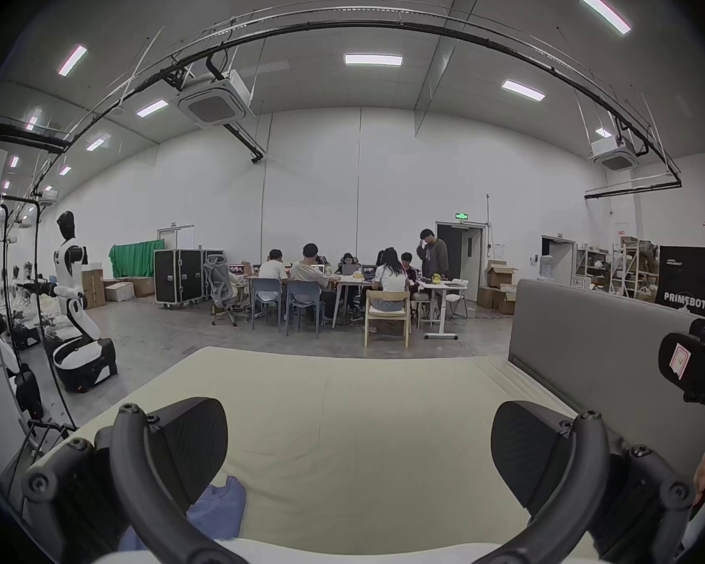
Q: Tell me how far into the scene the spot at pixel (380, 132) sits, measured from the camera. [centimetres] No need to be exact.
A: 564 centimetres.
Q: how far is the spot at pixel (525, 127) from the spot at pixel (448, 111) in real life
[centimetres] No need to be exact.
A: 267 centimetres.
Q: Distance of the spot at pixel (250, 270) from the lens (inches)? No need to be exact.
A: 164 inches.
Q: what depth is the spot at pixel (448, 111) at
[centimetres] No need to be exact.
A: 526 centimetres.
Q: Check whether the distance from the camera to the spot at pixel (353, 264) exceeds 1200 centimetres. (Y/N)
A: N.
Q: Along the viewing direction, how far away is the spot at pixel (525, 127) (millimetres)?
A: 5052 millimetres.
